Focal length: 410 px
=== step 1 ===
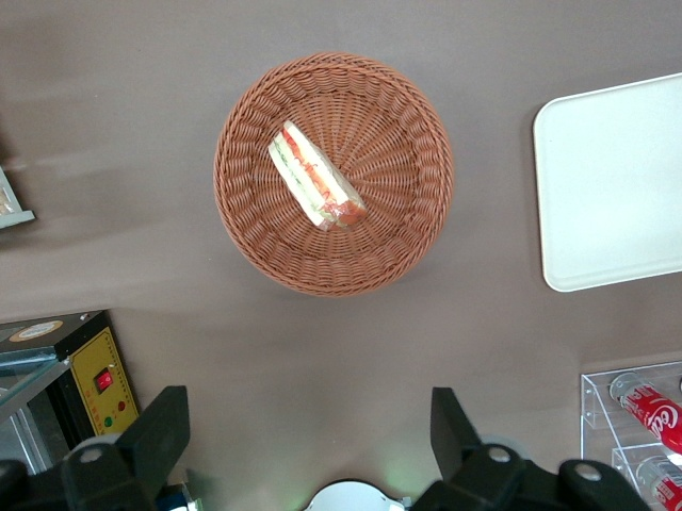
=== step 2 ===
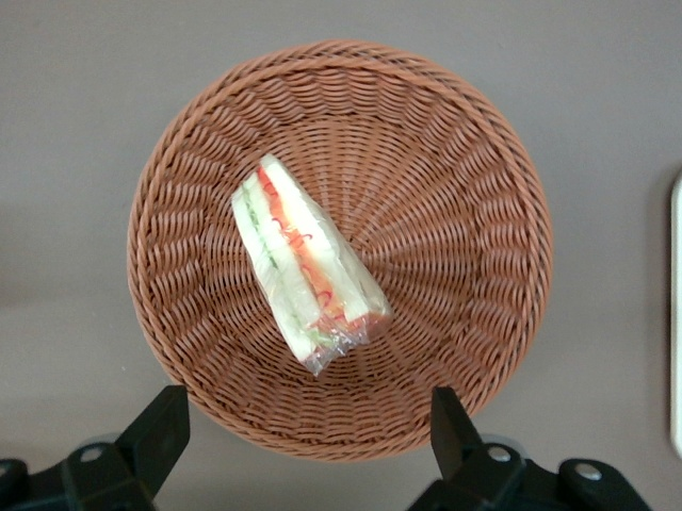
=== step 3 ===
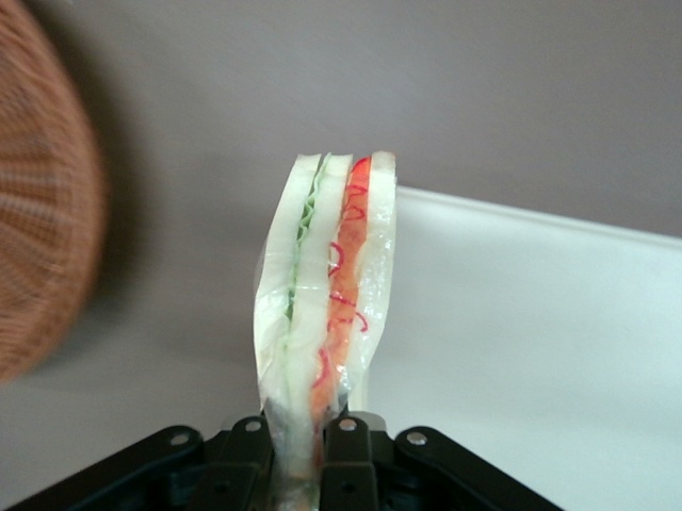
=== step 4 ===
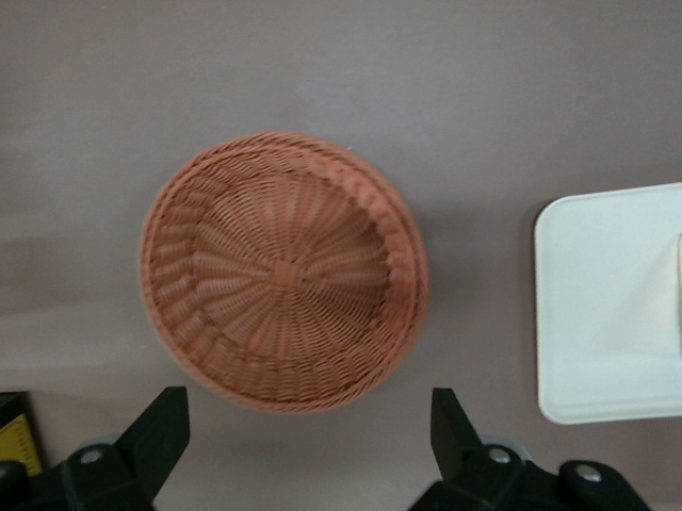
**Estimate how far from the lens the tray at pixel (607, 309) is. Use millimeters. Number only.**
453

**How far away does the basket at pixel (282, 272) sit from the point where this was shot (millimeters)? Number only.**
453

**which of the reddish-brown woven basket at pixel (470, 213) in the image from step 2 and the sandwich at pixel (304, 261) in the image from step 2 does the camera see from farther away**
reddish-brown woven basket

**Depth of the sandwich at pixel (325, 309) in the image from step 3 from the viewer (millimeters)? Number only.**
140

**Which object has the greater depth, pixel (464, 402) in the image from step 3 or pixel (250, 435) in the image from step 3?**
pixel (464, 402) in the image from step 3

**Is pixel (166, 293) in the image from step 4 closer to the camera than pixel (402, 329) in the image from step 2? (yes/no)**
No.

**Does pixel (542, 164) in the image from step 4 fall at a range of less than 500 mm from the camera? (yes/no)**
Yes.

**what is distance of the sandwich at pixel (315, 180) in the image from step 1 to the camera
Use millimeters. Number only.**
456

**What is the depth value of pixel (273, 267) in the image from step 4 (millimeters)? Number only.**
454

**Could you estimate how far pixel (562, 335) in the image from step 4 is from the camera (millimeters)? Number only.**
464

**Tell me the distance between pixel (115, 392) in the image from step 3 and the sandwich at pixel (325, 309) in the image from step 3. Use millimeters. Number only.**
271

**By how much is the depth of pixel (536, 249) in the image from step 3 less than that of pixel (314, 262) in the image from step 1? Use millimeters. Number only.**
289

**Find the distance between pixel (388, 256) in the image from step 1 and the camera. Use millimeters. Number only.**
555

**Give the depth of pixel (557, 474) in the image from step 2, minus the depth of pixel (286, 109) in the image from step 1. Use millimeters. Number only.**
-422

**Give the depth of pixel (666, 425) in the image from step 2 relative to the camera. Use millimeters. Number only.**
359

